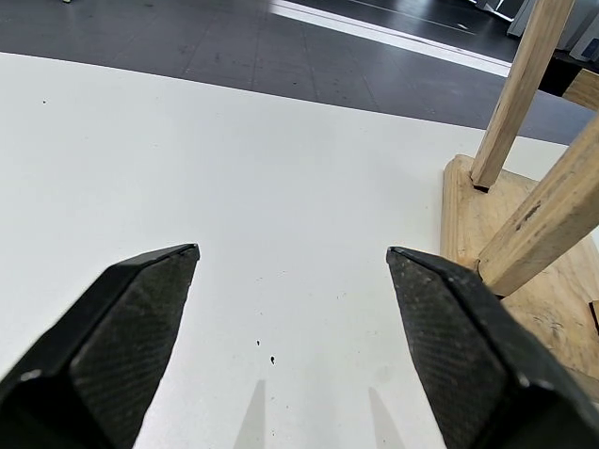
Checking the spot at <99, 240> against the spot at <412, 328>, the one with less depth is the spot at <412, 328>.
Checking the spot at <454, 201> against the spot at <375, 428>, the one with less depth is the spot at <375, 428>.
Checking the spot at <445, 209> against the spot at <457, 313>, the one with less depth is the spot at <457, 313>.
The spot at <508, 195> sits 0.32 m from the camera.
